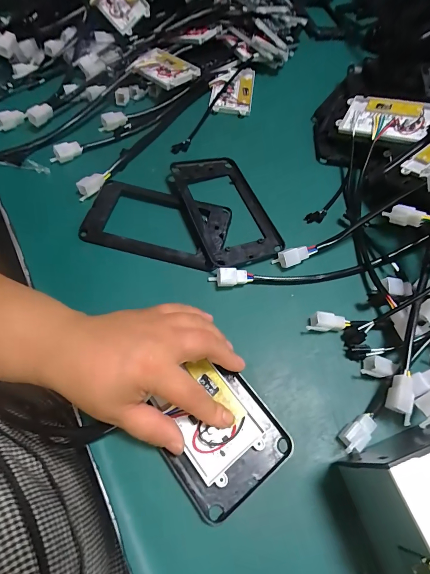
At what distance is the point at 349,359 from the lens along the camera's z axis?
0.30 metres

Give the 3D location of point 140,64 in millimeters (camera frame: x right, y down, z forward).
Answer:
(-110, -329, 468)

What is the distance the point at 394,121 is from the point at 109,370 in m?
0.45

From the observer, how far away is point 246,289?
1.089 feet

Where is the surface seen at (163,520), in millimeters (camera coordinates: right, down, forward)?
(-38, 171, 232)

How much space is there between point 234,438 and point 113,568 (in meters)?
0.19

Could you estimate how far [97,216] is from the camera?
13.62 inches

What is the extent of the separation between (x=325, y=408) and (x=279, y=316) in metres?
0.09

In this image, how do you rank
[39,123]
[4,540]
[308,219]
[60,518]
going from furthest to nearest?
[39,123] > [308,219] > [60,518] > [4,540]

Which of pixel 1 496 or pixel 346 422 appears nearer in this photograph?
pixel 1 496

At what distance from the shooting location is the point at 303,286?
333mm

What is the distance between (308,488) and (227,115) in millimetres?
456

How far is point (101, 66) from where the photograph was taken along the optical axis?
1.612 feet

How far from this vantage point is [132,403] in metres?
0.23

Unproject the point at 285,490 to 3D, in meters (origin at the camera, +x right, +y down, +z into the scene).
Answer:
(0.055, 0.159, 0.248)

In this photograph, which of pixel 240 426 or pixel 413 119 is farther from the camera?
pixel 413 119

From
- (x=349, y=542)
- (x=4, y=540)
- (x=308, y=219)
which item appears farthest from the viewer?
(x=308, y=219)

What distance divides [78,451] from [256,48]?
1.998ft

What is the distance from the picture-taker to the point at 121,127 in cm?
43.1

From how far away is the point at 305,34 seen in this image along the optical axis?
22.18 inches

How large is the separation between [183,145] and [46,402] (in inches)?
14.26

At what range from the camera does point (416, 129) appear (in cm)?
39.4

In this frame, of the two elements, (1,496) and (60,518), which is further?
(60,518)
